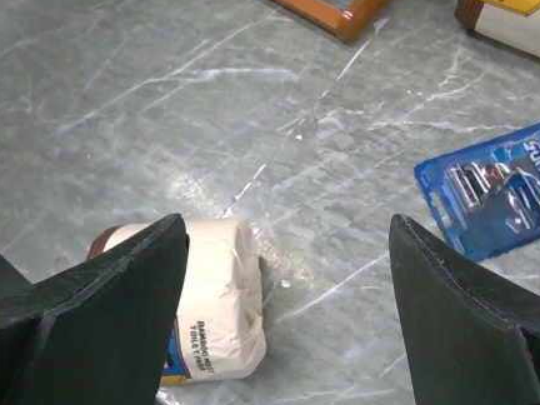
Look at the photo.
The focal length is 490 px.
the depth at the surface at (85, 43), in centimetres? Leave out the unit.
54.8
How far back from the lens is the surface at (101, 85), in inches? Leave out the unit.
20.7
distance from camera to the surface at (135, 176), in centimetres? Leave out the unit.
48.2
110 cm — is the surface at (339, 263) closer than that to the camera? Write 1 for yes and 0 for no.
1
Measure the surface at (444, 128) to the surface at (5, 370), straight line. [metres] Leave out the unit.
0.457
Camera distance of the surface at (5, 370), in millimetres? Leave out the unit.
65
